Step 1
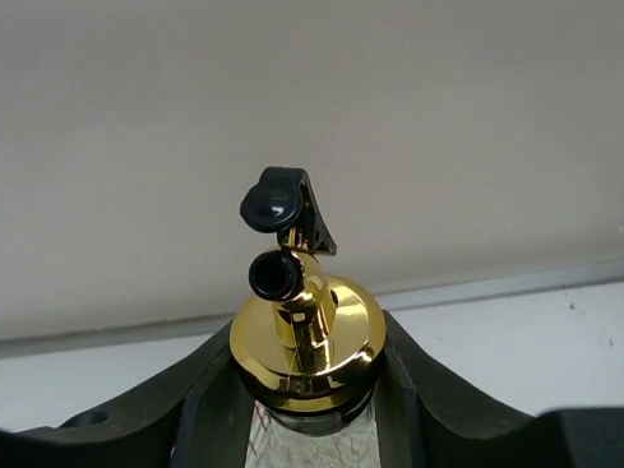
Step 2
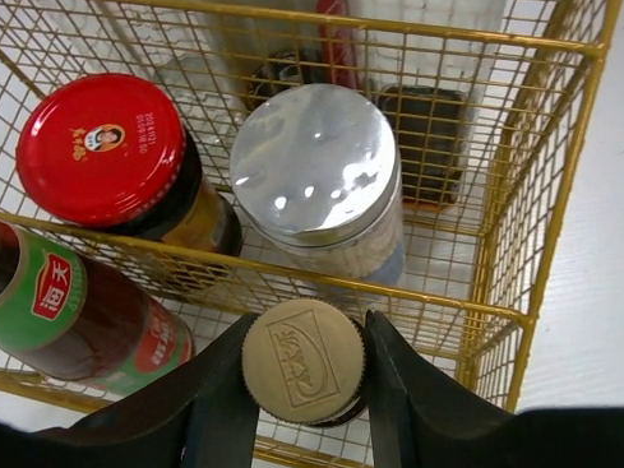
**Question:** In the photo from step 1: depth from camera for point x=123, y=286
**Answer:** About 46.5 cm.

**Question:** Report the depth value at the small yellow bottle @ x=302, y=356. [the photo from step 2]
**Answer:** Somewhere near 10.6 cm.

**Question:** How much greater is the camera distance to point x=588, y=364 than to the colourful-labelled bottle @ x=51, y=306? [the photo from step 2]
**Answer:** Point x=588, y=364 is 13.0 cm farther back.

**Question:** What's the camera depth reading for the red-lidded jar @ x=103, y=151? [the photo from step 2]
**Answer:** 20.1 cm, roughly.

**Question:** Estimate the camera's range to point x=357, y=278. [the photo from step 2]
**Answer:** That's 20.6 cm.

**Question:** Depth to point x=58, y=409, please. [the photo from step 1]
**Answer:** Point x=58, y=409 sits about 43.8 cm away.

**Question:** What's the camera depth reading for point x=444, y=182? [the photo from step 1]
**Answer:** Its depth is about 41.3 cm.

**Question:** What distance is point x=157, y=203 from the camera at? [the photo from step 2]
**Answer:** Approximately 20.2 cm.

